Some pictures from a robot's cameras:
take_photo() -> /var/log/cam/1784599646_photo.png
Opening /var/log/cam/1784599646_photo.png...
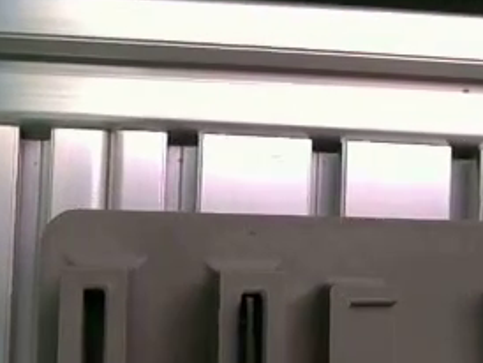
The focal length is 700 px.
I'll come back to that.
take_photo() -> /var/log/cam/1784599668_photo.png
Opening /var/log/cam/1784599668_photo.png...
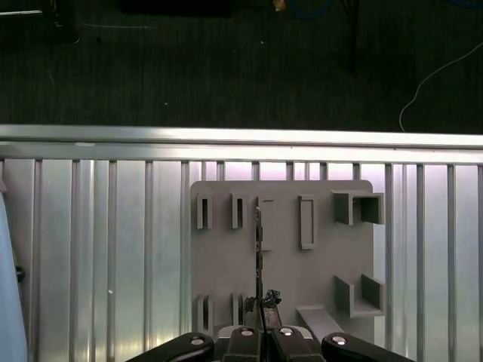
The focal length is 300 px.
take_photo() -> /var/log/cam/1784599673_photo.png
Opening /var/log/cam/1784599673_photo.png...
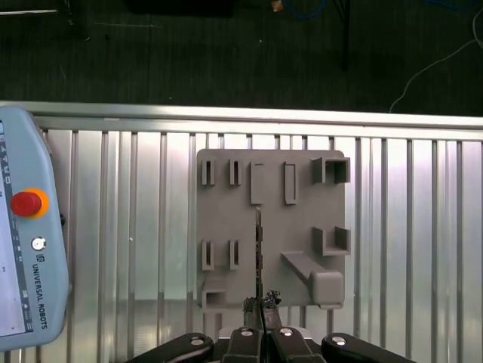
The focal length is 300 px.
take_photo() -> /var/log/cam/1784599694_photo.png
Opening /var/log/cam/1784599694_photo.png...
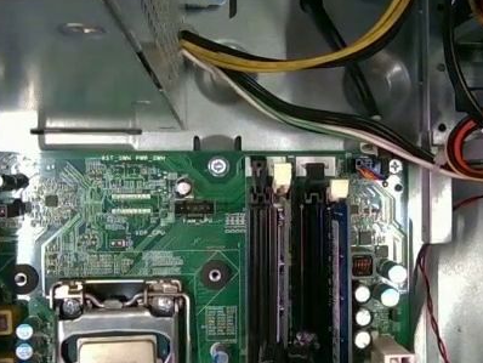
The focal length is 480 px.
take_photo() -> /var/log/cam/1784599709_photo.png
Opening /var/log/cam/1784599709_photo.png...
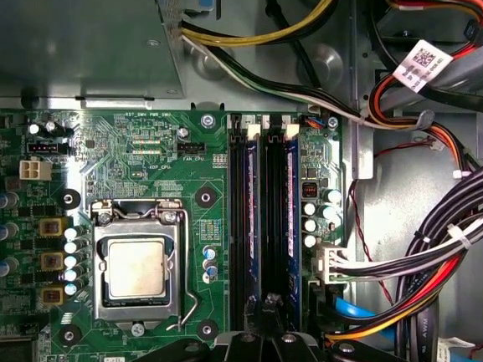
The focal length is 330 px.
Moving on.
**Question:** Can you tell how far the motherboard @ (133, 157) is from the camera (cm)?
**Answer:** around 18.6 cm

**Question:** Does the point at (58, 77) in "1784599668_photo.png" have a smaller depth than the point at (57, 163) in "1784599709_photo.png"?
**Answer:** no

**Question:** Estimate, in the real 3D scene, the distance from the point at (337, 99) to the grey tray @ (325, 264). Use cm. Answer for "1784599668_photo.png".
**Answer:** around 98.3 cm

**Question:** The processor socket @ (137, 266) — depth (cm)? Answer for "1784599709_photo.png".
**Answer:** around 17.8 cm

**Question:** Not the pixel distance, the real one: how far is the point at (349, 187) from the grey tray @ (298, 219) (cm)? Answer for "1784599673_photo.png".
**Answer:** around 8.8 cm

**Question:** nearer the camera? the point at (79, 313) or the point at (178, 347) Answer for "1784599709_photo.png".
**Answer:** the point at (178, 347)

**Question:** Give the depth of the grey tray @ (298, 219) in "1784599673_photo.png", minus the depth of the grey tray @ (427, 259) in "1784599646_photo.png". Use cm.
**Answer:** 22.9 cm

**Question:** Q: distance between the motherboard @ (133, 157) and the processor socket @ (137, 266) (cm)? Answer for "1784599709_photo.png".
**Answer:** around 6.0 cm

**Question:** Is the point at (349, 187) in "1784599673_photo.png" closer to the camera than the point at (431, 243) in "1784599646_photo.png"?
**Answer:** no

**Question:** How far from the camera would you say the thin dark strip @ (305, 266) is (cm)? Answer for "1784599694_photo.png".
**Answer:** around 18.7 cm

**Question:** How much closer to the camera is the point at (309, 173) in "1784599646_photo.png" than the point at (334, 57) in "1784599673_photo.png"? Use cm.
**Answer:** 106.8 cm

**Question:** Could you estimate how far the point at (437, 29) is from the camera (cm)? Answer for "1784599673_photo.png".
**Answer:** around 132.0 cm

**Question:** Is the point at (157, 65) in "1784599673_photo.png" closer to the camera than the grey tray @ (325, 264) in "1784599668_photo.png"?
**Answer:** no

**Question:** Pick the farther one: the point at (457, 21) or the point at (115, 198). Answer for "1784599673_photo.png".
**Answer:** the point at (457, 21)

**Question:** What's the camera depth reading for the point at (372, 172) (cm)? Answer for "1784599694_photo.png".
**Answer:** around 19.2 cm

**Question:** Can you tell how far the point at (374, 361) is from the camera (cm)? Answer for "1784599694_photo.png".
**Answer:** around 18.4 cm

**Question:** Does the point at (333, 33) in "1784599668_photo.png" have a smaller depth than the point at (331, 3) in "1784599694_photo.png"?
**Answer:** no

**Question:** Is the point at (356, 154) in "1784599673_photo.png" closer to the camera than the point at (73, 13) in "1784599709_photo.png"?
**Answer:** no

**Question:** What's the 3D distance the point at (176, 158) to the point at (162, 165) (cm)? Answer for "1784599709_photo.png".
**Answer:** around 0.9 cm

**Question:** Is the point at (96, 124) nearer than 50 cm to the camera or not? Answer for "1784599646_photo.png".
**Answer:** yes

